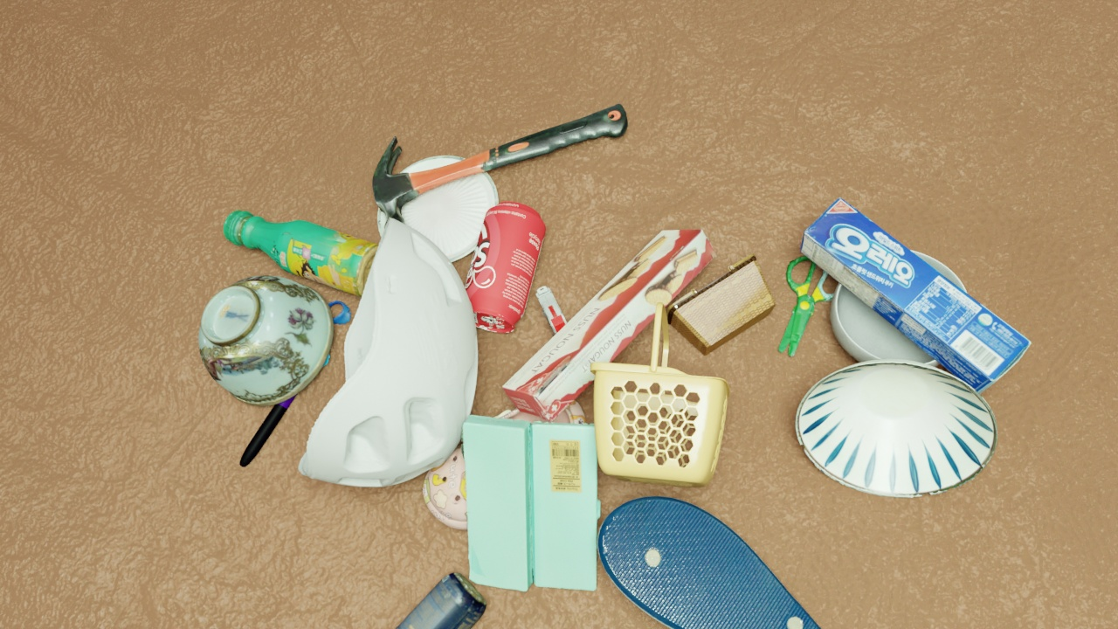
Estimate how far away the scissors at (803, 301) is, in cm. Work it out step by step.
Opposite edges: (803, 256), (793, 356)
Physical size parallel to the image plane ≈ 11.2 cm
Apparent size = sqrt((803 - 793)^2 + (356 - 256)^2) = 100 px
Focal length ≈ 800 px
Distance = focal length * physical size / apparent size = 800 * 11.2 / 100 = 89.6 cm
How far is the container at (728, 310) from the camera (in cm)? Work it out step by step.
Opposite edges: (671, 324), (759, 268)
Physical size parallel to the image plane ≈ 11.6 cm
Apparent size = sqrt((759 - 671)^2 + (324 - 268)^2) = 104 px
Distance = focal length * physical size / apparent size = 800 * 11.6 / 104 = 89.2 cm
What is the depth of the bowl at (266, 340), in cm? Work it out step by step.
Opposite edges: (198, 340), (333, 340)
Physical size parallel to the image plane ≈ 15.8 cm
Apparent size = 333 - 198 = 135 px
Distance = focal length * physical size / apparent size = 800 * 15.8 / 135 = 93.6 cm
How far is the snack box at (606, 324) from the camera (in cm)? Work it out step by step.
Opposite edges: (520, 410), (703, 231)
Physical size parallel to the image plane ≈ 27.5 cm
Apparent size = sqrt((703 - 520)^2 + (410 - 231)^2) = 256 px
Distance = focal length * physical size / apparent size = 800 * 27.5 / 256 = 85.9 cm
